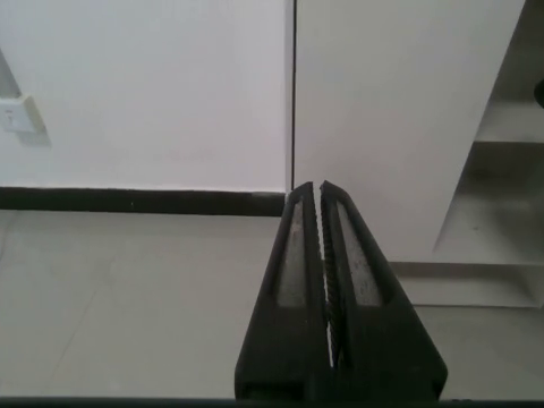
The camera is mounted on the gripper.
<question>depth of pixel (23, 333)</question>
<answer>669 mm.</answer>
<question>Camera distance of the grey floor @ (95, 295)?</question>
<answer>720 mm.</answer>
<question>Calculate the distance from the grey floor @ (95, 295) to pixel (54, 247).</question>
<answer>175 mm.</answer>
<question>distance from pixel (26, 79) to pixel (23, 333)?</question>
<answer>467 mm.</answer>
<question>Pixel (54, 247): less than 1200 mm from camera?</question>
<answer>Yes.</answer>
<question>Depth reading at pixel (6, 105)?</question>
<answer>719 mm.</answer>
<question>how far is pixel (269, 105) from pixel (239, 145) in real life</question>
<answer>106 mm.</answer>
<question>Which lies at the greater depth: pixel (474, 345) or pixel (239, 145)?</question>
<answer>Pixel (239, 145).</answer>
